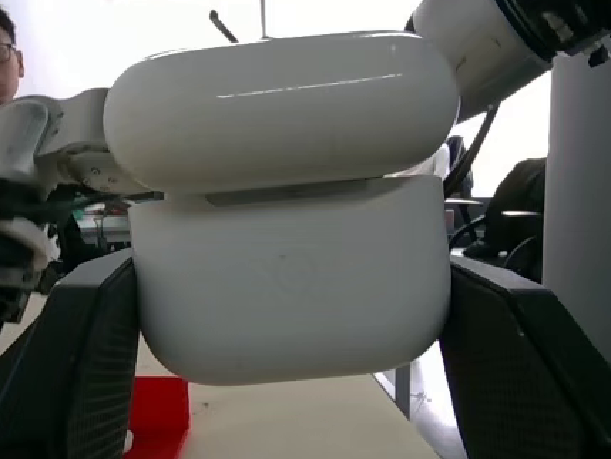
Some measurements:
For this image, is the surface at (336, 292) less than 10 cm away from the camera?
Yep
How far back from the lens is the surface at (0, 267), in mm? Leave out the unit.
290
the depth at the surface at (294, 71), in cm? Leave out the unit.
7.7
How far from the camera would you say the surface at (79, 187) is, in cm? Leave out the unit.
35.1
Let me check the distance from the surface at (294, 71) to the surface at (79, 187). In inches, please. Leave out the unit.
12.2
